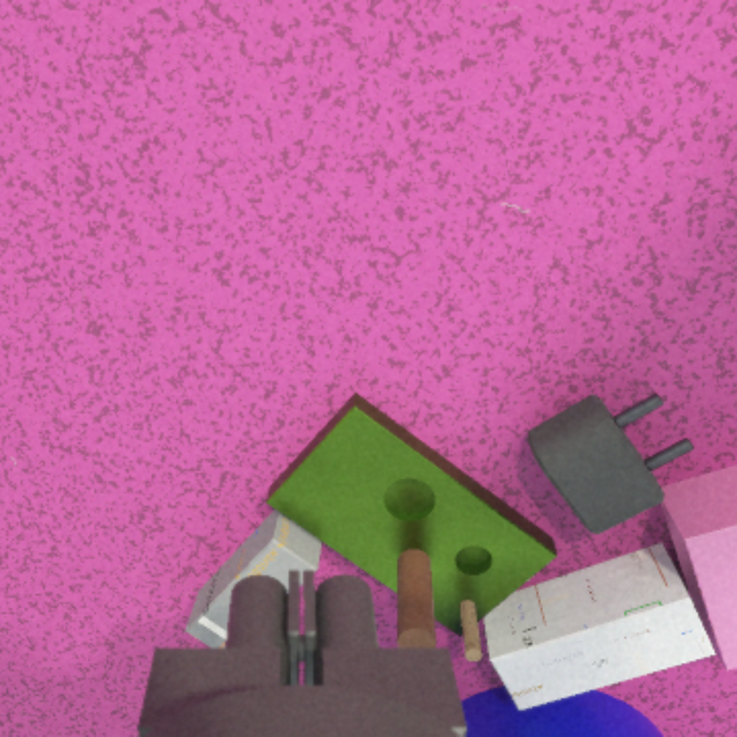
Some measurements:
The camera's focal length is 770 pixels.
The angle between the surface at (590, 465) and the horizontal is 1°.
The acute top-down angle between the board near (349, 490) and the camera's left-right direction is 39°.
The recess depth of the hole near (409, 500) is 0.4 centimeters.
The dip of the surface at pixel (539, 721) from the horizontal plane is 82°.
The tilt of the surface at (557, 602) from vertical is 0°.
